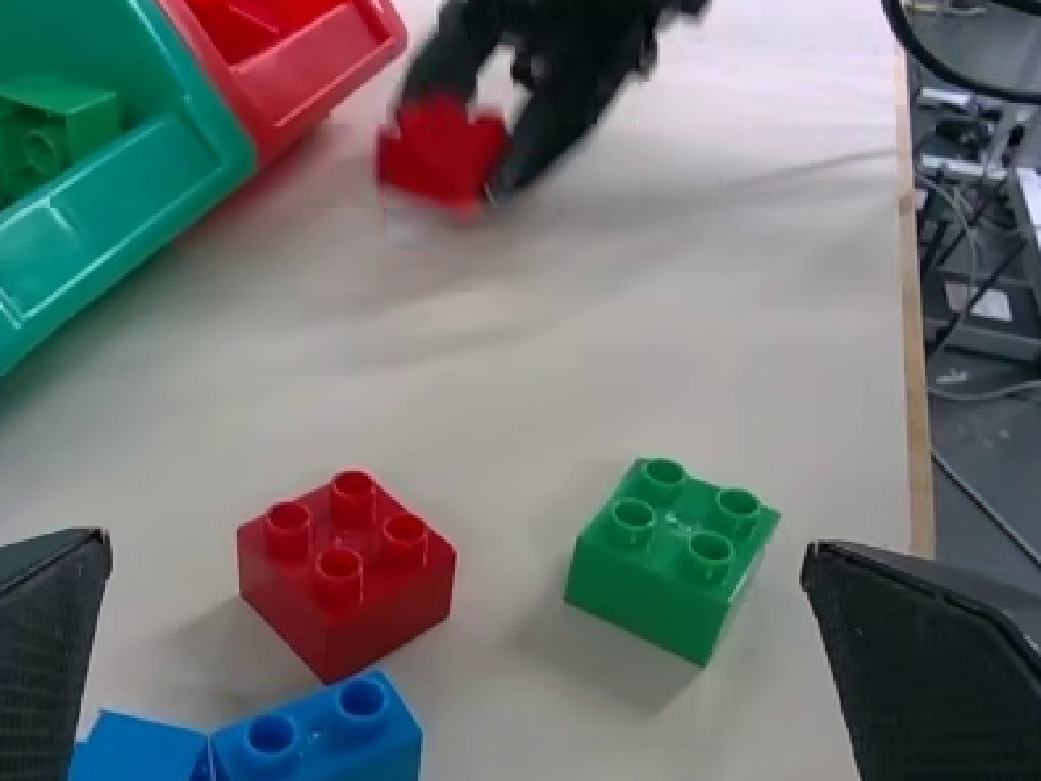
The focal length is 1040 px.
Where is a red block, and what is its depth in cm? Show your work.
Location: (348, 574)
Endpoints: (266, 621), (423, 521)
Size in the image = √((423 − 266)² + (621 − 521)²) = 186 px
Physical size ≈ 3.8 cm
Depth = focal length × physical size / size in the image = 1040 × 3.8 / 186 = 21.2 cm
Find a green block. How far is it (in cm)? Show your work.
Location: (669, 553)
Endpoints: (597, 518), (744, 588)
Size in the image = √((744 − 597)² + (588 − 518)²) = 163 px
Physical size ≈ 3.2 cm
Depth = focal length × physical size / size in the image = 1040 × 3.2 / 163 = 20.4 cm
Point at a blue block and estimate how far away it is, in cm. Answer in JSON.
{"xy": [329, 758], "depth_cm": 17.0}
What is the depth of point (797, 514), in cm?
24.0
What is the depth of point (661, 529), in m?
0.216
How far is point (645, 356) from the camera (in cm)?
28.7
